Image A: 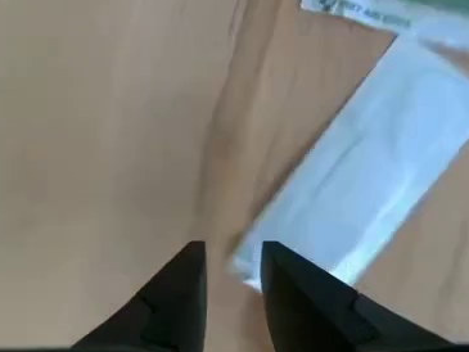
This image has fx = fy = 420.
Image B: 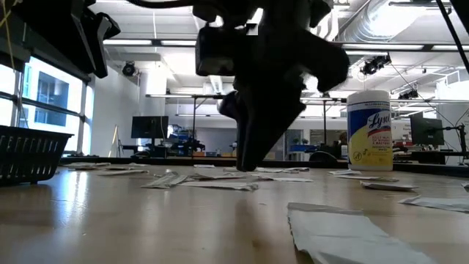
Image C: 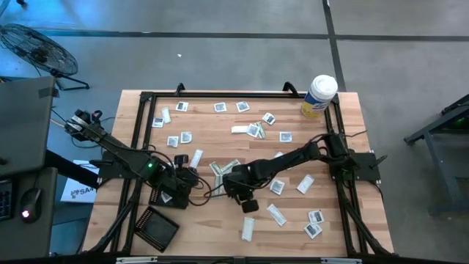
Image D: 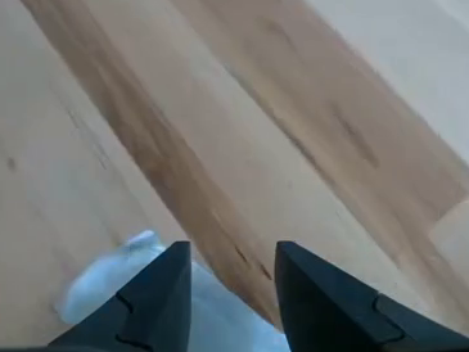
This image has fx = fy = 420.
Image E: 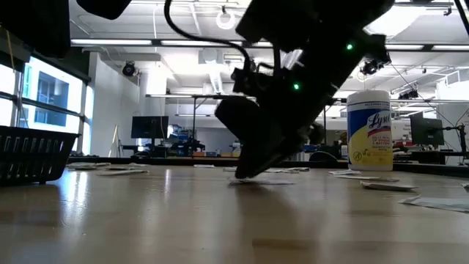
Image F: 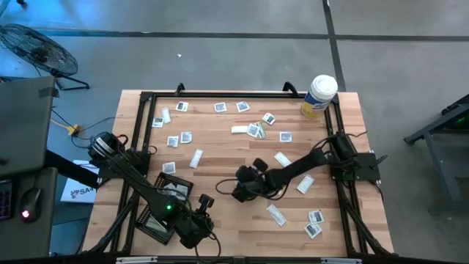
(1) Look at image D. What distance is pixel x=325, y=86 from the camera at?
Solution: Pixel x=325, y=86 appears at a camera distance of 14.7 cm.
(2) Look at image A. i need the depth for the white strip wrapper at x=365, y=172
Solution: The range from the camera to the white strip wrapper at x=365, y=172 is 13.0 cm.
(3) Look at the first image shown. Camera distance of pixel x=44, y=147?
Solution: Measured from the camera, pixel x=44, y=147 is 12.9 cm away.
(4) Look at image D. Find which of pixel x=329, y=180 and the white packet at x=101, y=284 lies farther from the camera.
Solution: Checking pixel x=329, y=180 against the white packet at x=101, y=284, the farther from the camera turns out to be pixel x=329, y=180.
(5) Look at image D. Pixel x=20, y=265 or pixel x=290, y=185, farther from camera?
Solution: Of pixel x=20, y=265 and pixel x=290, y=185, the more distant from the viewpoint is pixel x=290, y=185.
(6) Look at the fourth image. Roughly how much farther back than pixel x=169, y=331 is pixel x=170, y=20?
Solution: How much farther pixel x=170, y=20 is than pixel x=169, y=331 from the camera: 8.0 cm.
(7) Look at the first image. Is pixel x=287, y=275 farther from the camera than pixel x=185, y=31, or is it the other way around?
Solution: Seen from the camera, of pixel x=287, y=275 and pixel x=185, y=31 the further one is pixel x=185, y=31.
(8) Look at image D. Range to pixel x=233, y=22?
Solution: The photo places pixel x=233, y=22 at a depth of 15.3 cm.
